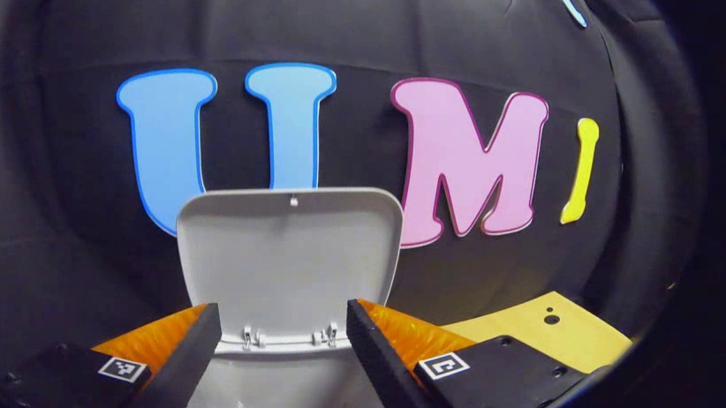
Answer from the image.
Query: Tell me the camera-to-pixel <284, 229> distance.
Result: approx. 23.1 cm
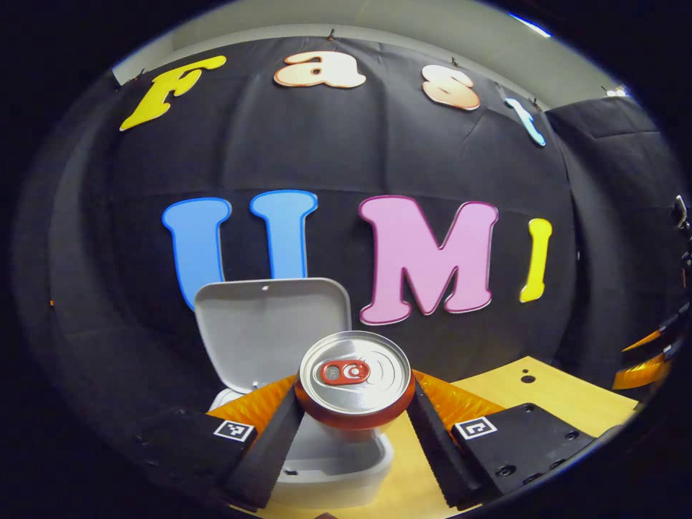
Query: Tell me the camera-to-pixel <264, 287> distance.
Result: approx. 25.8 cm
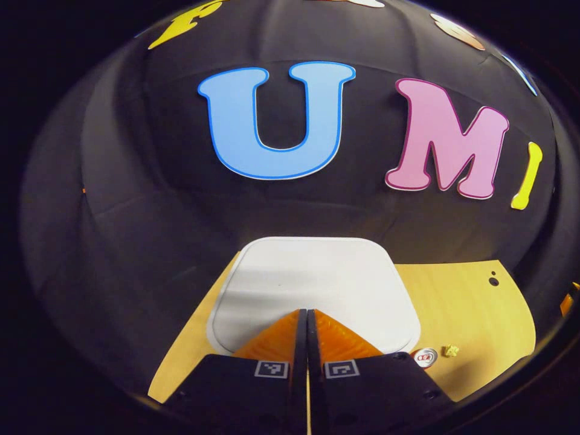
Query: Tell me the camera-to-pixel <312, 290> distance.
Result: approx. 20.0 cm
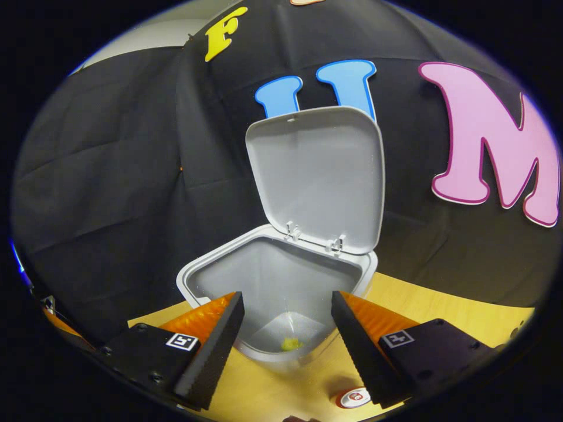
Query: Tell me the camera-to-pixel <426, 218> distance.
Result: approx. 34.6 cm
